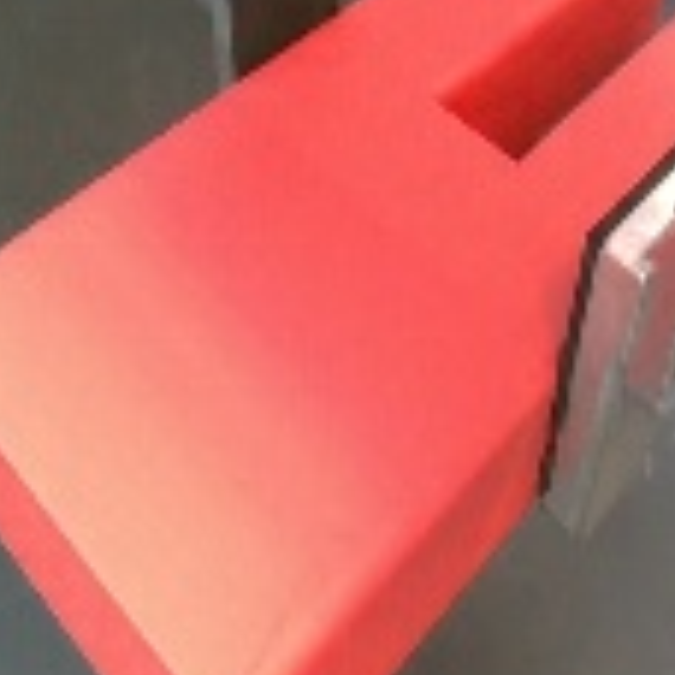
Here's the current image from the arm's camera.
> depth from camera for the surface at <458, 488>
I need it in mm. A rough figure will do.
about 115 millimetres
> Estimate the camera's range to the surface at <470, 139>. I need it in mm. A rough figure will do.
about 153 millimetres
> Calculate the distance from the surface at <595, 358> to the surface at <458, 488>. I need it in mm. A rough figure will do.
about 21 millimetres
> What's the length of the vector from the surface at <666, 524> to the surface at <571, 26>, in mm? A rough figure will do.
about 119 millimetres
